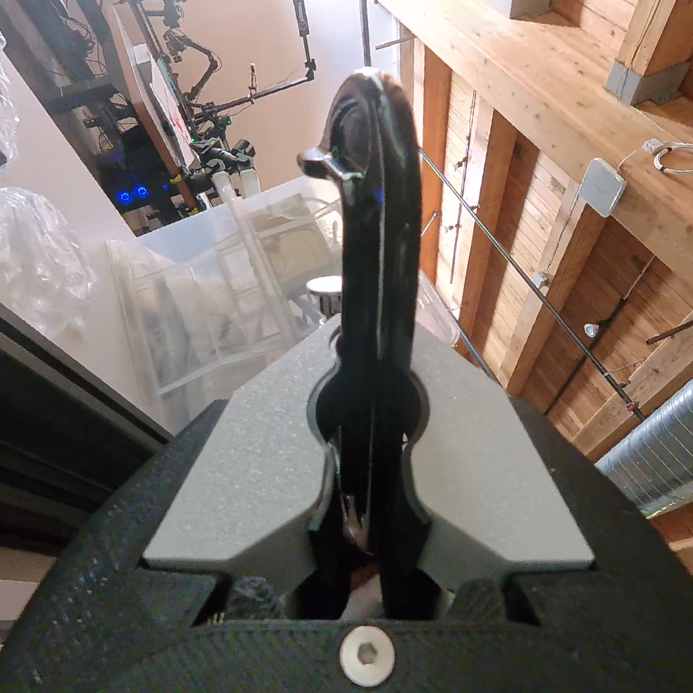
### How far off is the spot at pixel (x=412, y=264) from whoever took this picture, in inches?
approx. 3.5 inches

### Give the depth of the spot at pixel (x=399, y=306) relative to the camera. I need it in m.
approx. 0.092 metres

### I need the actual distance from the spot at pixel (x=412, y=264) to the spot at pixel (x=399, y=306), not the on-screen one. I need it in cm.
approx. 0.9 centimetres

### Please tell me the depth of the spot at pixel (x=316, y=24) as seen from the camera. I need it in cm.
approx. 409.4 centimetres

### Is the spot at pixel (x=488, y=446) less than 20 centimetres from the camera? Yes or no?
yes

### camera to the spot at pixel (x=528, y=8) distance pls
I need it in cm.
approx. 308.0 centimetres

